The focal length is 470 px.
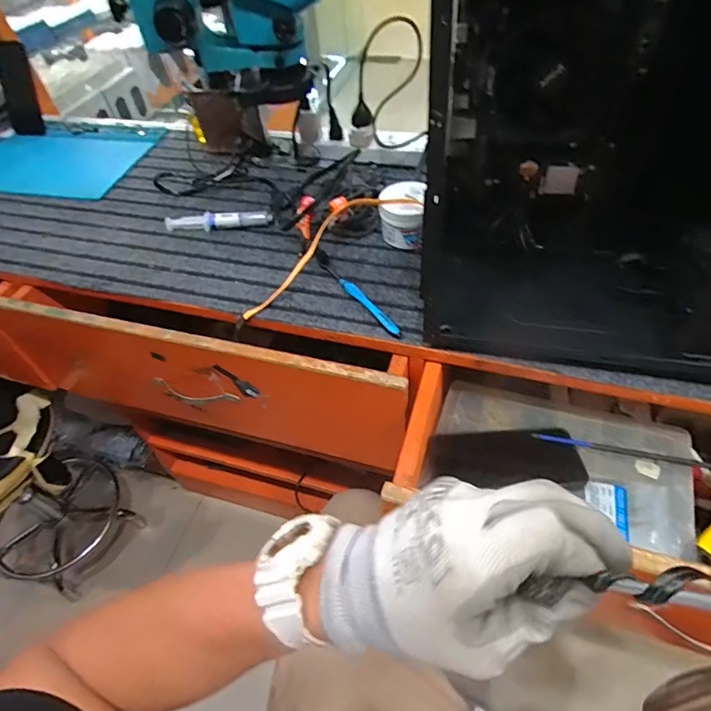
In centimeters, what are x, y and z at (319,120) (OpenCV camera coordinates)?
(-6.2, -40.0, 79.8)

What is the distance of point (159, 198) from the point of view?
81.0cm

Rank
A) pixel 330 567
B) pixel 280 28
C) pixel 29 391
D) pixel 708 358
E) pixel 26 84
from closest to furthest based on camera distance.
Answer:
1. pixel 330 567
2. pixel 708 358
3. pixel 280 28
4. pixel 29 391
5. pixel 26 84

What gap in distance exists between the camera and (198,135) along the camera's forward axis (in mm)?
901

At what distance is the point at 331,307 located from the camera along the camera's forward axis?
0.586 m

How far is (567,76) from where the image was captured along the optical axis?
428 millimetres

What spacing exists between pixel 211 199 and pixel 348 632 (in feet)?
2.450

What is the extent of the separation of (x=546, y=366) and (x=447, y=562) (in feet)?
1.145

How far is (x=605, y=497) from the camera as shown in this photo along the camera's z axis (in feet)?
1.615

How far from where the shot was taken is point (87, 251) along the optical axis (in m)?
0.715

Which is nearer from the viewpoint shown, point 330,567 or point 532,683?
point 330,567

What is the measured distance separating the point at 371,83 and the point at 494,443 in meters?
0.595

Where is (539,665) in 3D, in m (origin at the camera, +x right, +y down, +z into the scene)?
(0.365, 0.616, 0.933)

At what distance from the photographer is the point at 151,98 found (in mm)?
1507

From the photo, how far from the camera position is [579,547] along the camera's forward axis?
207mm

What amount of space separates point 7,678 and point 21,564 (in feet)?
3.879

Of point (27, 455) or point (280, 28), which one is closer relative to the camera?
point (280, 28)

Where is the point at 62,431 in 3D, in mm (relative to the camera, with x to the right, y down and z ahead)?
(-745, 192, 1192)

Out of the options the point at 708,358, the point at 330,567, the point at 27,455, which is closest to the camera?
the point at 330,567

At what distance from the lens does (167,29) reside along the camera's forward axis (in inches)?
23.75

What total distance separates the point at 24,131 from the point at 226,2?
696 millimetres

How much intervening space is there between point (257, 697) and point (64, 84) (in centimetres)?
177.8

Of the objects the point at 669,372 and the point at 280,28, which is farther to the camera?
the point at 280,28
